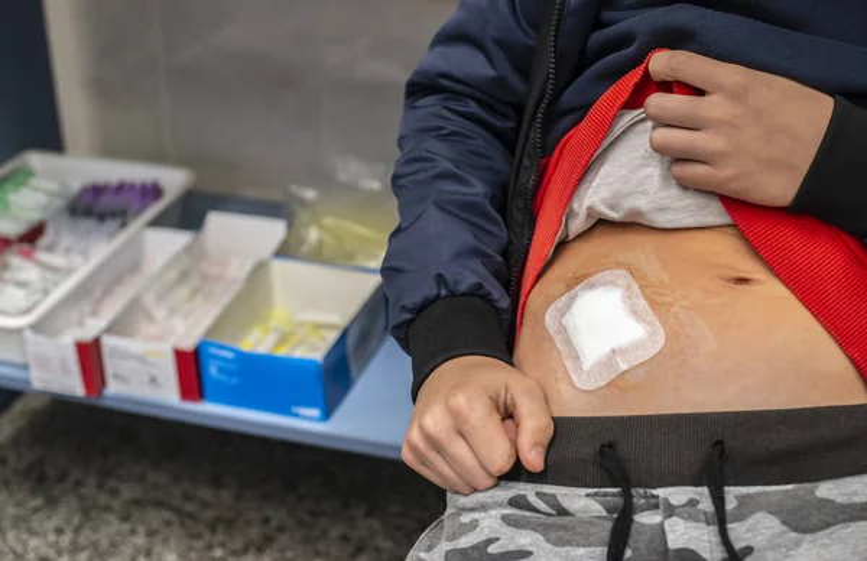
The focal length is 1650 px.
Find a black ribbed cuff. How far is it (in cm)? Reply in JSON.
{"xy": [454, 336], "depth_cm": 112.6}
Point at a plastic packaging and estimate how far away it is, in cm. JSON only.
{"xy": [343, 217], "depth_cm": 190.8}
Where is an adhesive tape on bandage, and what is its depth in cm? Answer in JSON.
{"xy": [604, 328], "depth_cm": 108.9}
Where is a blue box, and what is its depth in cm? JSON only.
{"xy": [292, 370], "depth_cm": 156.6}
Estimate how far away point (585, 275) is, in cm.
113.1
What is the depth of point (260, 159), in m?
1.965
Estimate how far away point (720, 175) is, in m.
1.096
